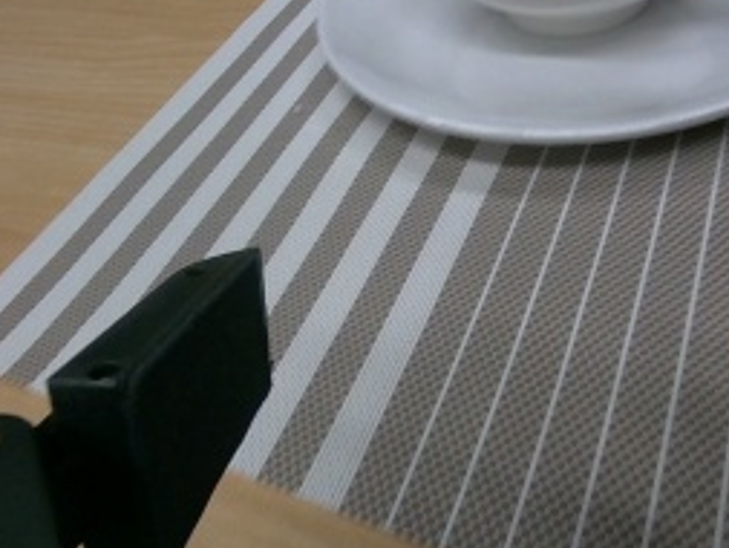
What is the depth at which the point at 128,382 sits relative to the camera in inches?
2.62

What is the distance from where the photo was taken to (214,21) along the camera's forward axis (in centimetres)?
30.9

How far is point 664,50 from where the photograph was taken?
20.1 cm

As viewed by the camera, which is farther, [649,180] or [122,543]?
[649,180]

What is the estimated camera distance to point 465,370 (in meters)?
0.15

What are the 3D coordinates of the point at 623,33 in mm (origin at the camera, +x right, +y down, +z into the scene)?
(93, -87, 212)

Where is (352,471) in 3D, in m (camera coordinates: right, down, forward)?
(-0.002, 0.045, 0.146)

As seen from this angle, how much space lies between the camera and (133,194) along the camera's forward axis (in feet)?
0.78

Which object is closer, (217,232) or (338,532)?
(338,532)

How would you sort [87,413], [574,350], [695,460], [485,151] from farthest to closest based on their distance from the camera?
[485,151] > [574,350] > [695,460] > [87,413]

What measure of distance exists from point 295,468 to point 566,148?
12.2 cm

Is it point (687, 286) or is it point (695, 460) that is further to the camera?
point (687, 286)

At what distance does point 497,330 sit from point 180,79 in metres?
0.19

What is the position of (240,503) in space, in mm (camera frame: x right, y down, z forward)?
(-28, 53, 150)

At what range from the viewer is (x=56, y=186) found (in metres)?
0.26

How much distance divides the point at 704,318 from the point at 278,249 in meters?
0.12

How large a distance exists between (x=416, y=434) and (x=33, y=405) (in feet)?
0.36

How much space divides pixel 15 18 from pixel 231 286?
0.36 meters

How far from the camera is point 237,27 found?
11.77 inches

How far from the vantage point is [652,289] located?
5.92 inches

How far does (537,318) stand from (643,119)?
0.07 metres

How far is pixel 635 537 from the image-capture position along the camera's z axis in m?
0.12

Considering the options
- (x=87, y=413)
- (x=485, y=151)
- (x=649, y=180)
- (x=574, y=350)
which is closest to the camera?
(x=87, y=413)
